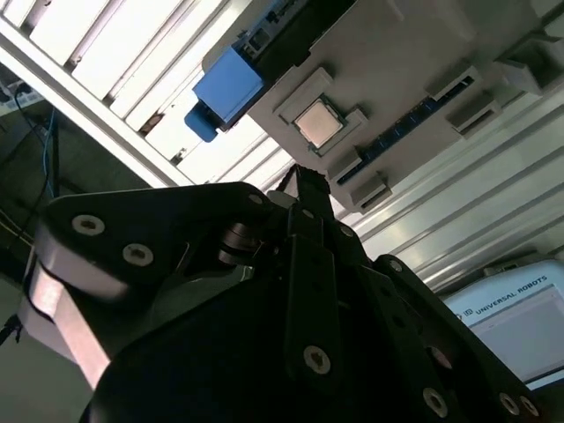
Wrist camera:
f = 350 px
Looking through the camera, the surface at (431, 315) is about 10.5 centimeters away.
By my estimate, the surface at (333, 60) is 28.7 centimeters from the camera.
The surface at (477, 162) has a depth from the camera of 34.0 centimeters.
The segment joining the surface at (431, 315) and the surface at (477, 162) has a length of 28.8 centimeters.
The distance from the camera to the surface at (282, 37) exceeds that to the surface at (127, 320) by 7.4 centimeters.
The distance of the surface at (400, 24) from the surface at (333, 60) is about 5.7 centimeters.
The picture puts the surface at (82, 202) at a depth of 8.1 centimeters.
